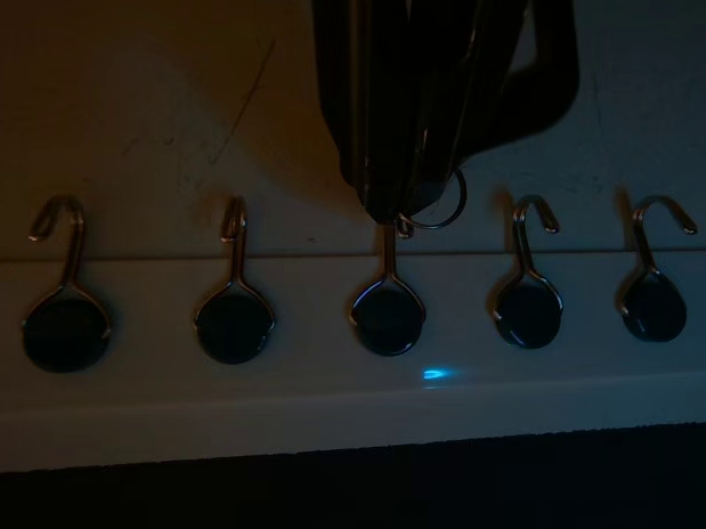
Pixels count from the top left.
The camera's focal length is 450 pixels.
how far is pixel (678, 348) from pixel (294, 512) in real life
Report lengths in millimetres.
111 mm
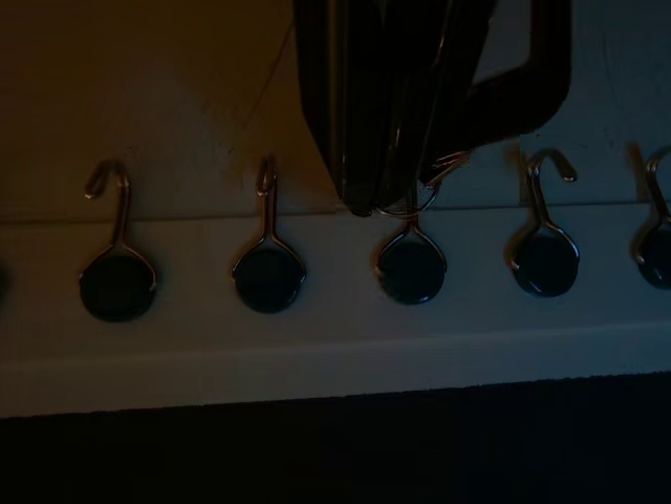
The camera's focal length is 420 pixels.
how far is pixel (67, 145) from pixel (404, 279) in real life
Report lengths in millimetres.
94 mm
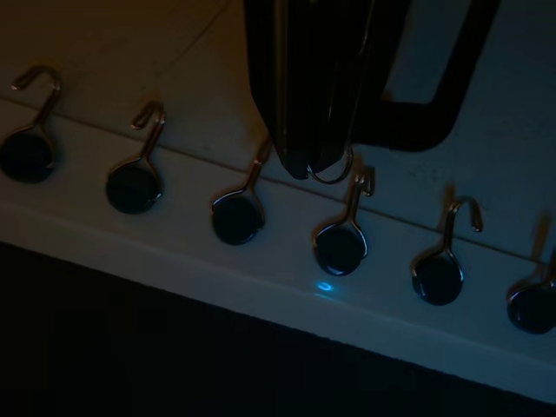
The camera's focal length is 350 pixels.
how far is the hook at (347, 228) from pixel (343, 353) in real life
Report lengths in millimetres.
46 mm
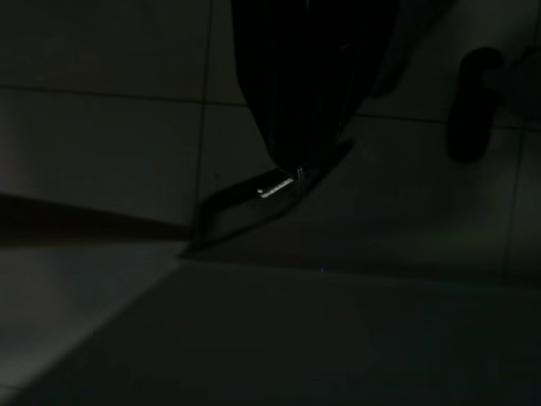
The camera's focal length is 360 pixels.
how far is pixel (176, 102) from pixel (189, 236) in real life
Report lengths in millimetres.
252 mm
